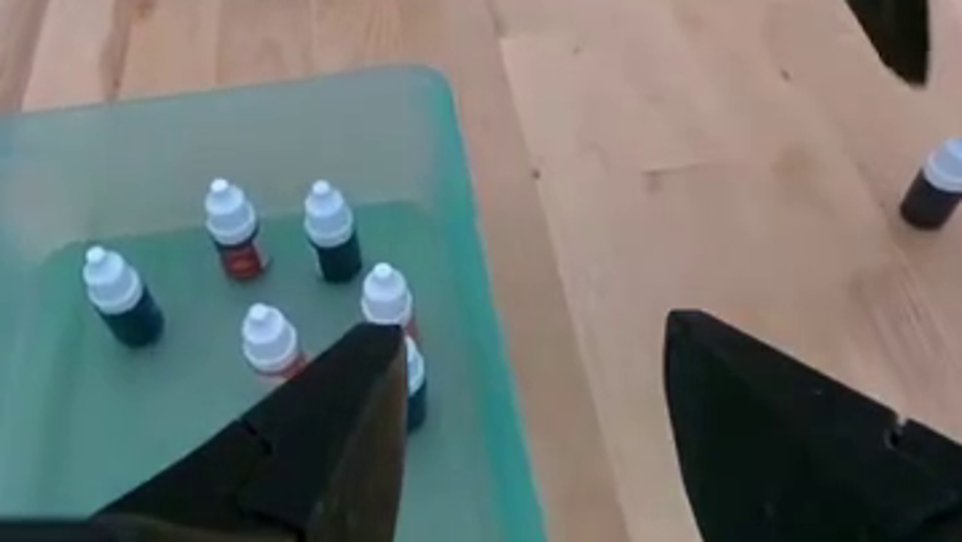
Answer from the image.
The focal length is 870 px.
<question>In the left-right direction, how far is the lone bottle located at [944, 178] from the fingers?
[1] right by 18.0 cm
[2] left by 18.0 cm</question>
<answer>1</answer>
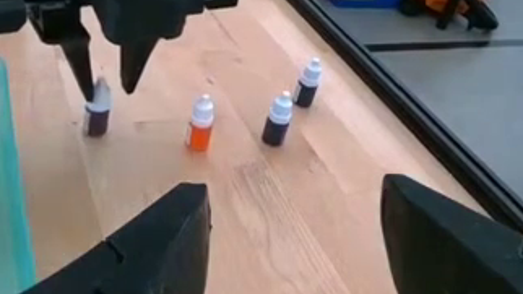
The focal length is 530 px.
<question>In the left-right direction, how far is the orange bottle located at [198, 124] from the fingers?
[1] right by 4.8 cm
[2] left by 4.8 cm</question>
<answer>2</answer>
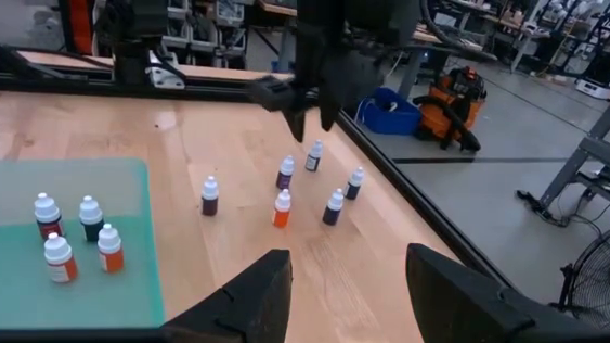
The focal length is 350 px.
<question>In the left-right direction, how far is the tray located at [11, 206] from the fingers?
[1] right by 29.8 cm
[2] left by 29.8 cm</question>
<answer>2</answer>
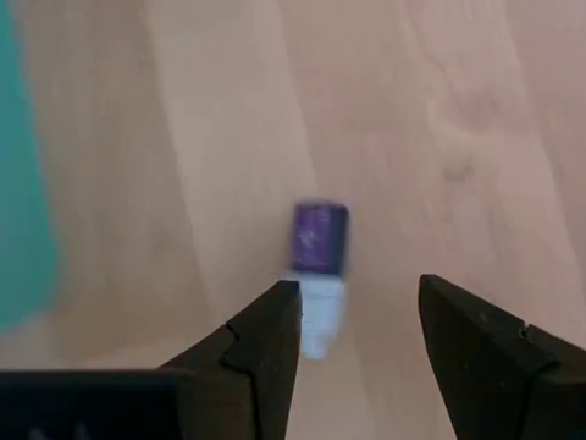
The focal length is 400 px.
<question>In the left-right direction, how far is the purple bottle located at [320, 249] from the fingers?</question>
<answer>Left by 1.2 cm</answer>
